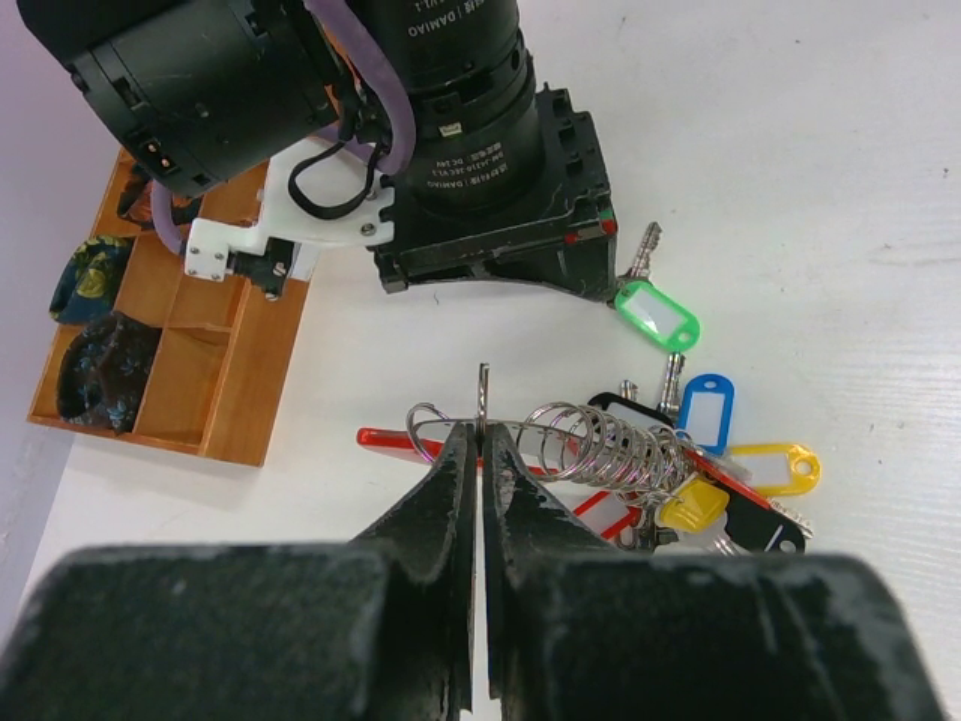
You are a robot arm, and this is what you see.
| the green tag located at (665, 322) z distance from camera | 292 mm |
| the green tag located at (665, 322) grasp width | 21 mm |
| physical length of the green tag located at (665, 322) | 47 mm |
